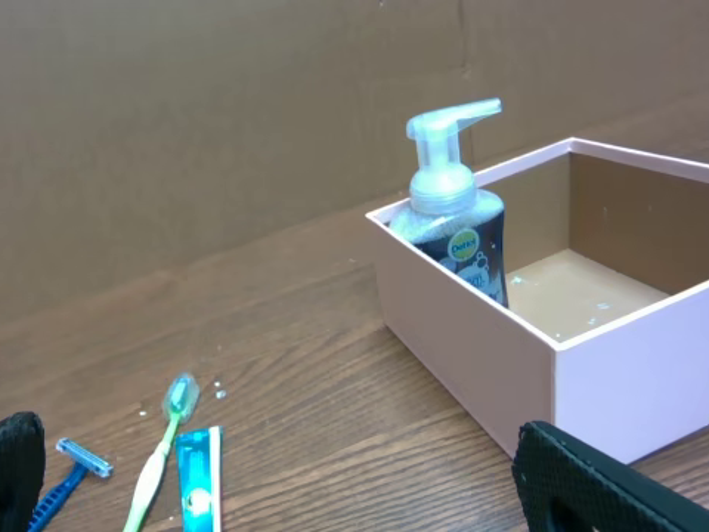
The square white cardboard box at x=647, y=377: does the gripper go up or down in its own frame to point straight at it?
Down

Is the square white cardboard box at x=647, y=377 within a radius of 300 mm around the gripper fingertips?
Yes

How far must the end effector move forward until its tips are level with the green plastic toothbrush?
215 mm

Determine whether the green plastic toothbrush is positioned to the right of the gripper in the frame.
No

